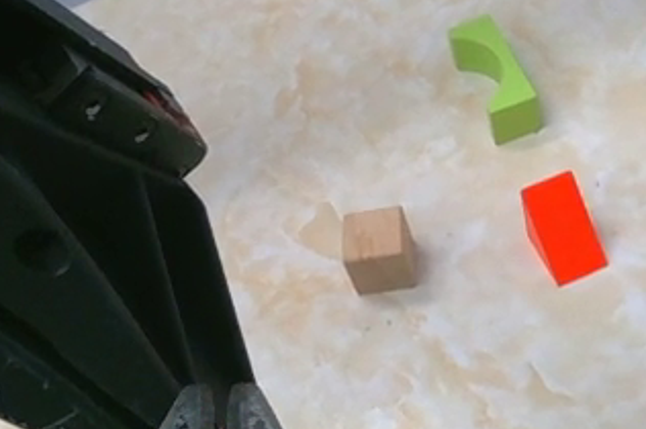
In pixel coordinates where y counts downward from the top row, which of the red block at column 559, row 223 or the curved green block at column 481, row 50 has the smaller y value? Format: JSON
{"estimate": "the curved green block"}

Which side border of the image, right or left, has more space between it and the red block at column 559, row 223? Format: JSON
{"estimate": "left"}

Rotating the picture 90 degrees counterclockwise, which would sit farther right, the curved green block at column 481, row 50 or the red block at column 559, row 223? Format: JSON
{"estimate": "the red block"}

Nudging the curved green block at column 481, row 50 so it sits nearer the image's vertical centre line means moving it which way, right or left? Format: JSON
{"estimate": "left"}

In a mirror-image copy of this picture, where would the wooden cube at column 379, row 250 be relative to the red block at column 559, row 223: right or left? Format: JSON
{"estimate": "right"}

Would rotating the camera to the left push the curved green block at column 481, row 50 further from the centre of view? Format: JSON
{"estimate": "yes"}

